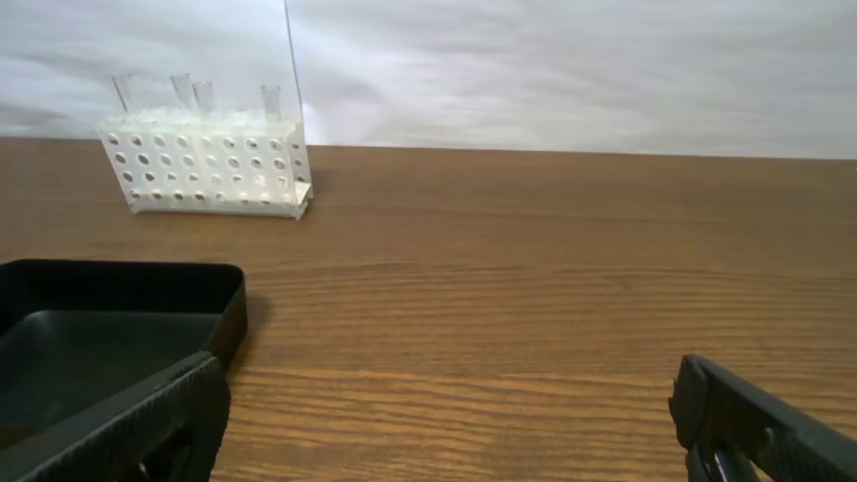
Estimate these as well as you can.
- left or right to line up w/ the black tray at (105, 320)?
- Left, as far as I can tell.
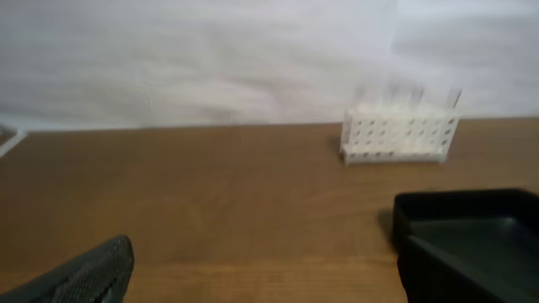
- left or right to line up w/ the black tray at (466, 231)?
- Right, as far as I can tell.
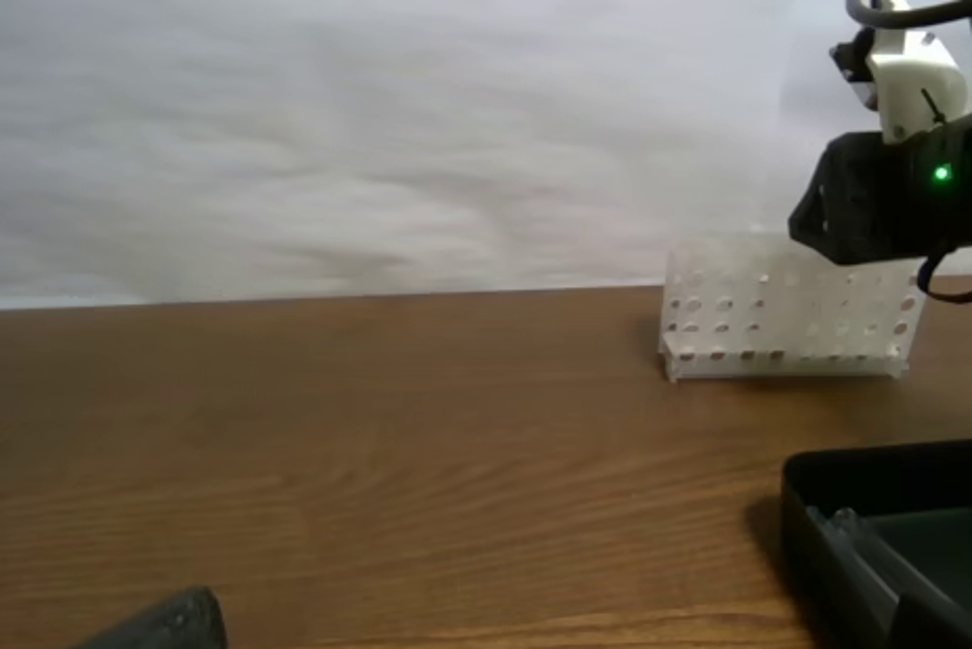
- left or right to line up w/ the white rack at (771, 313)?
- Right, as far as I can tell.
